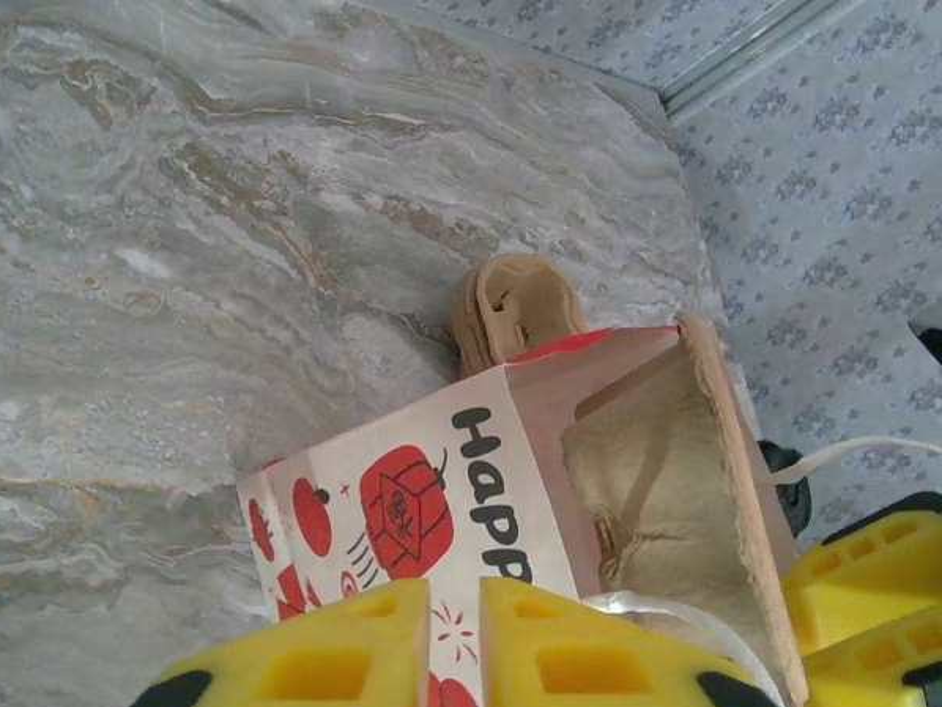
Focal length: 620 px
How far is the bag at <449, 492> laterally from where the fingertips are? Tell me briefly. Looks like 0.001 metres to the left.
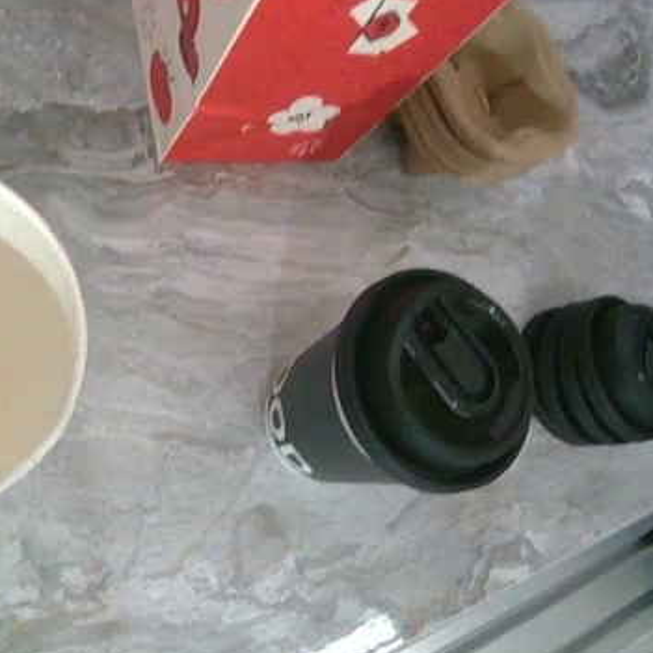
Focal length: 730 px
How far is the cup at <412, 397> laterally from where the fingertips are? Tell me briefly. Looks like 0.030 metres to the right.
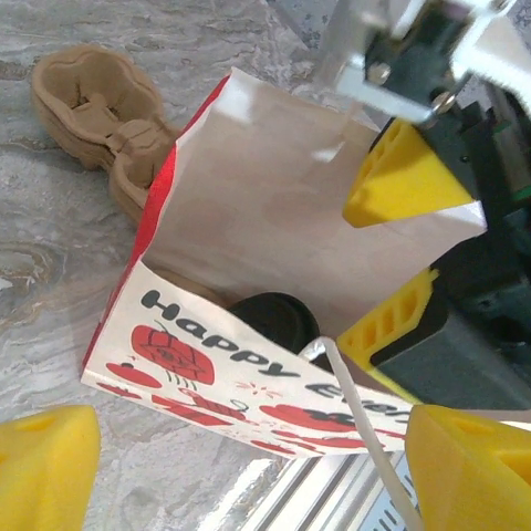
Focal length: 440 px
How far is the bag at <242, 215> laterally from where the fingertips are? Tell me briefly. Looks like 0.006 metres to the left.
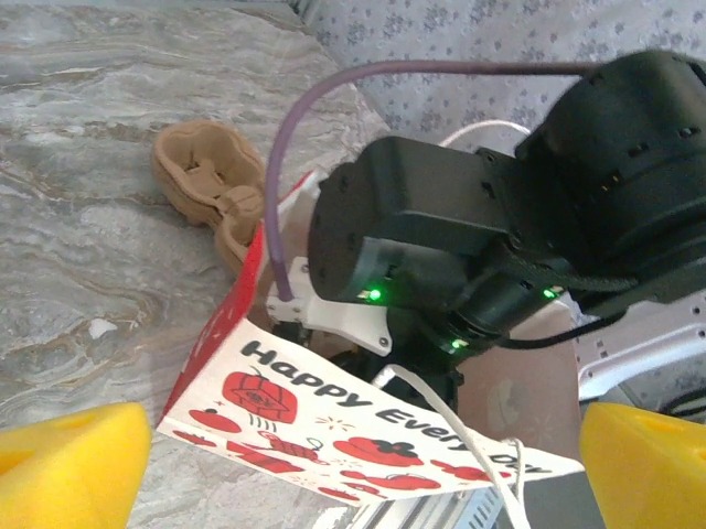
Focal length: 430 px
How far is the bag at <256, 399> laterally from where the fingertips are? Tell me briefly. Looks like 0.061 metres to the left.
